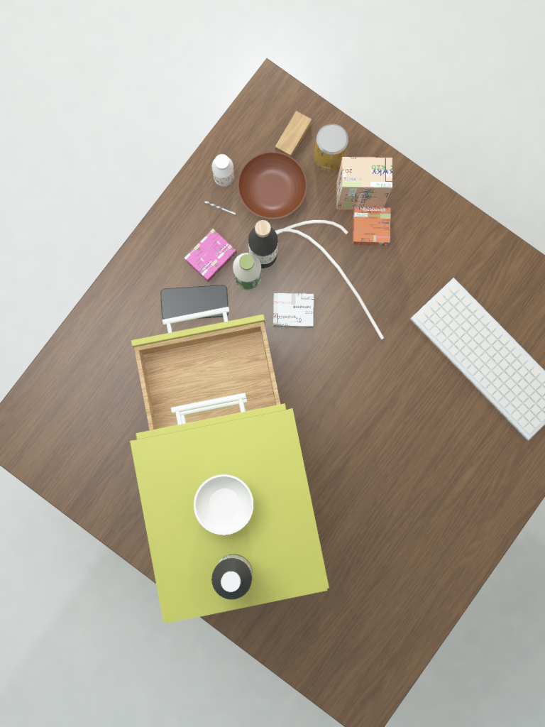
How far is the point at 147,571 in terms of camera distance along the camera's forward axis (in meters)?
2.049

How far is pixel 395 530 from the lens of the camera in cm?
206.1

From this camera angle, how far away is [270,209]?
6.999 ft

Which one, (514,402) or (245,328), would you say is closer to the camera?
(245,328)

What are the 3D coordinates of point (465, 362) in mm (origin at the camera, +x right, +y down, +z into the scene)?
(410, -2, 2086)

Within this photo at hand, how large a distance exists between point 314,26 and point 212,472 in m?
1.698

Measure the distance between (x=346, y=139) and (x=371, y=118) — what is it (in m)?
0.867

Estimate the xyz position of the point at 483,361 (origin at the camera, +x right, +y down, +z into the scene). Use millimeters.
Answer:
(449, -4, 2088)

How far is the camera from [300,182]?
6.979 feet

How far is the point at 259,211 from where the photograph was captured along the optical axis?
2.120m

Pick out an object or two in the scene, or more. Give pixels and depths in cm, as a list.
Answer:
- keyboard (486, 356): 208.8 cm
- box (363, 182): 197.4 cm

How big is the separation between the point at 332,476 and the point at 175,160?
3.922 ft

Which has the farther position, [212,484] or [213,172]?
[213,172]

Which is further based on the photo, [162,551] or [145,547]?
[145,547]

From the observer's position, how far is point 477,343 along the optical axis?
6.871ft

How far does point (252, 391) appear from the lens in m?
1.986

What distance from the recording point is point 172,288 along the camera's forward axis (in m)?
2.110

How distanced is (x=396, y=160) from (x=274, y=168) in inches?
10.59
